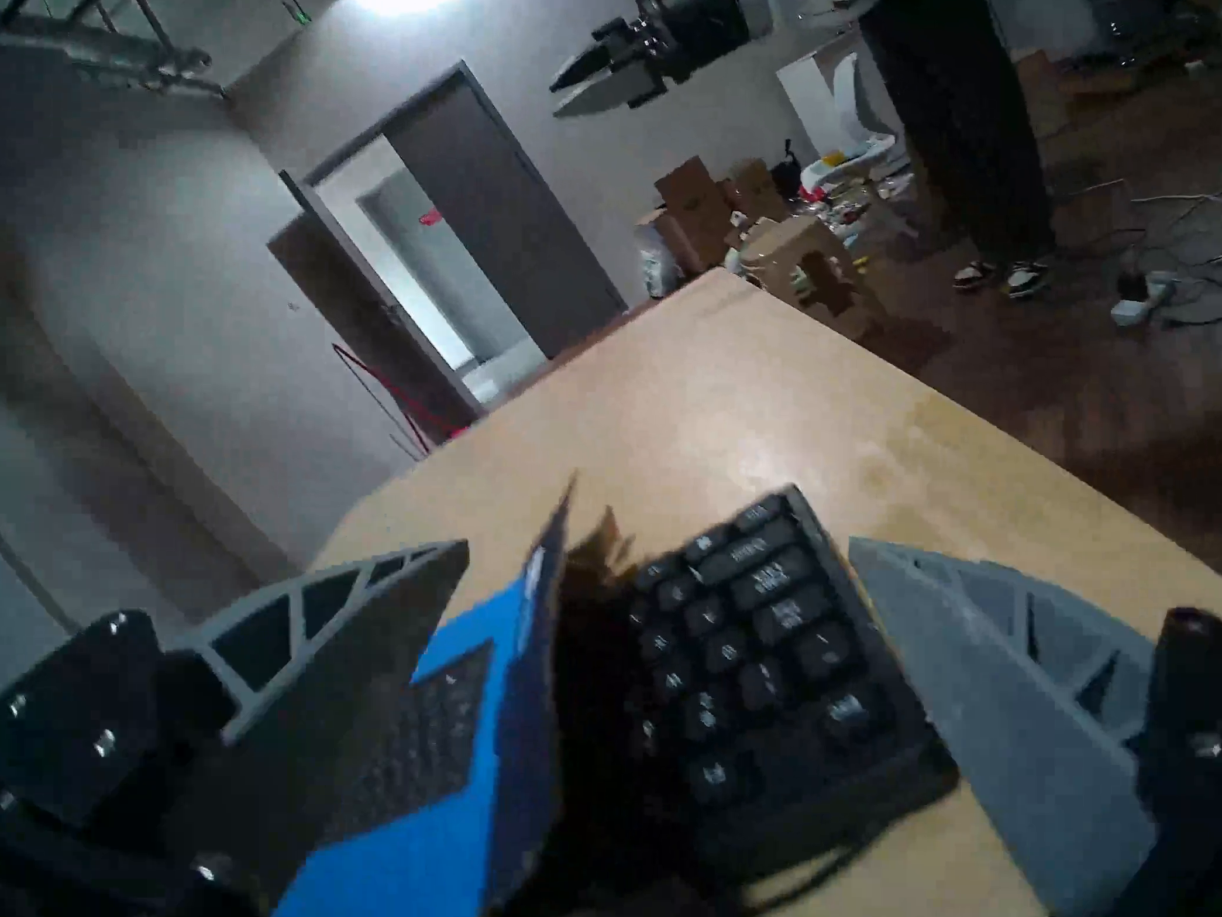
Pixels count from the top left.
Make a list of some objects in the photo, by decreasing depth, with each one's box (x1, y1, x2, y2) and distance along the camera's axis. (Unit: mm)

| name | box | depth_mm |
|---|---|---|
| gray door | [384, 73, 625, 358] | 4007 |
| brown cardboard box | [636, 208, 708, 276] | 3685 |
| brown cardboard box | [722, 159, 791, 222] | 3620 |
| brown cardboard box | [655, 157, 732, 273] | 3513 |
| brown cardboard box | [1016, 50, 1070, 139] | 2660 |
| brown cardboard box | [741, 215, 886, 340] | 2102 |
| white power strip | [1110, 272, 1180, 328] | 1218 |

